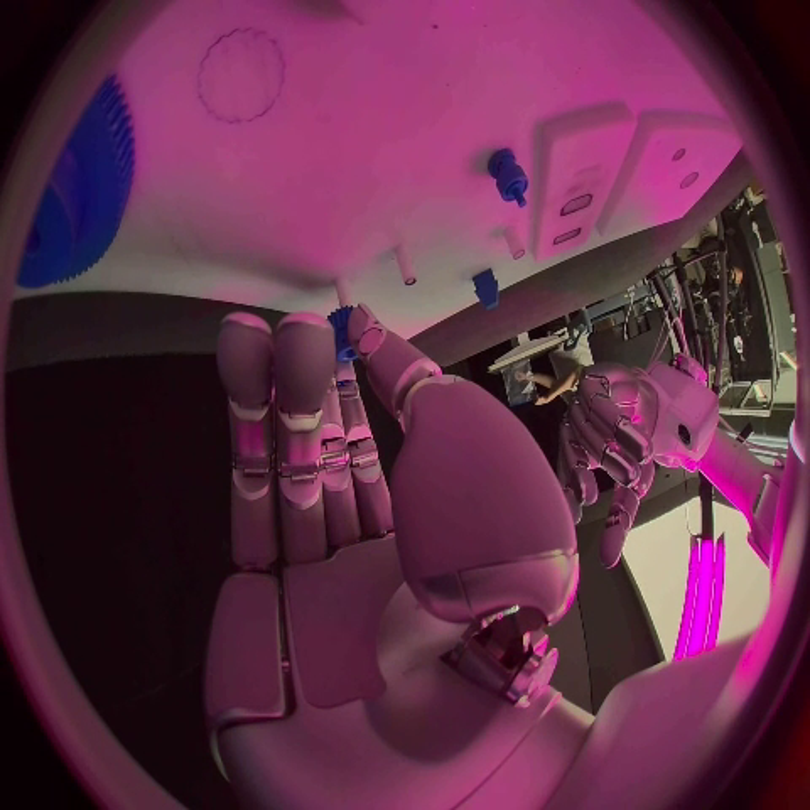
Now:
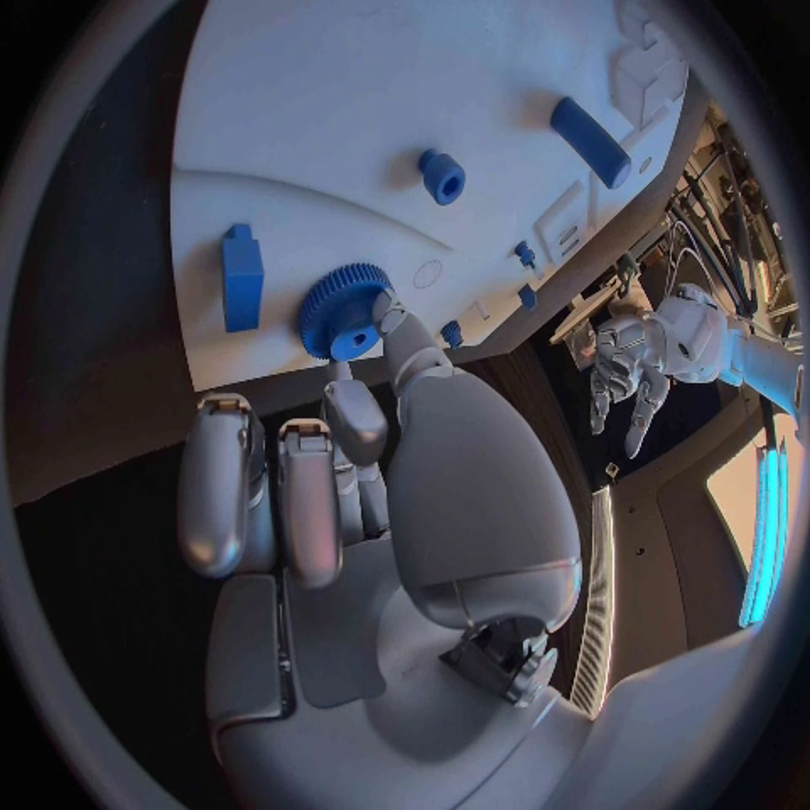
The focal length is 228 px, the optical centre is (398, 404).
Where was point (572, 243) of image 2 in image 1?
[574, 233]
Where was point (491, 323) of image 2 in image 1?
[426, 313]
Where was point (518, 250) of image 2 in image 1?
[501, 164]
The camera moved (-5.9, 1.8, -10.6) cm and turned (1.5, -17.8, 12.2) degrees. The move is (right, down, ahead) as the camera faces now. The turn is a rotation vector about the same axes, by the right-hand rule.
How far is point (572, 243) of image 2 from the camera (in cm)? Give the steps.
Same point in image 1: (574, 233)
Lens distortion: too large to triangulate
Depth by eye ≈ 18.6 cm
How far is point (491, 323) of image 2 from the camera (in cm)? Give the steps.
Same point in image 1: (426, 313)
Lens distortion: too large to triangulate
Depth by eye ≈ 31.2 cm
